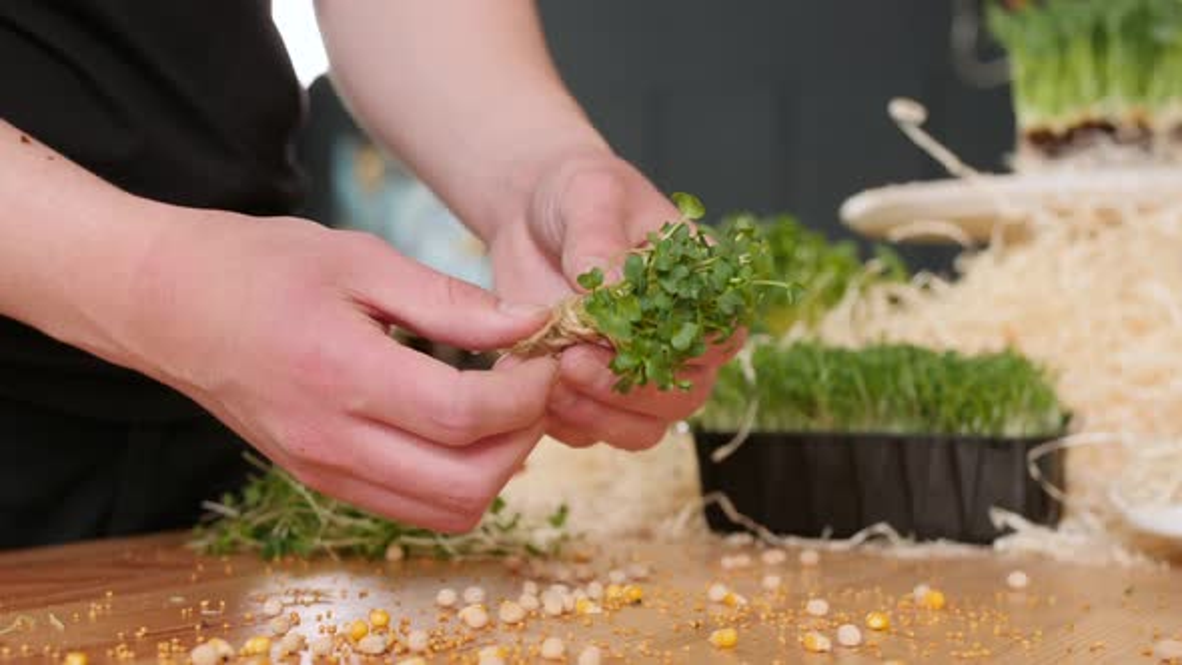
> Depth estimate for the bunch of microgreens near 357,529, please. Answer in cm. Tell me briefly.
About 97.1 centimetres from the camera.
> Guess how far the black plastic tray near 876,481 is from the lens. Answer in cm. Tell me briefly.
Maybe 102.0 centimetres.
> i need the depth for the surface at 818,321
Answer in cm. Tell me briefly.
Roughly 133.6 centimetres from the viewpoint.
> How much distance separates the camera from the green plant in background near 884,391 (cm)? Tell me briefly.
Around 102.8 centimetres.
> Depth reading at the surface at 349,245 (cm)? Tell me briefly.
76.2 centimetres from the camera.
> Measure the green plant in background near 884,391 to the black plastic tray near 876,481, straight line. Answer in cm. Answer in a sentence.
My estimate is 4.5 centimetres.
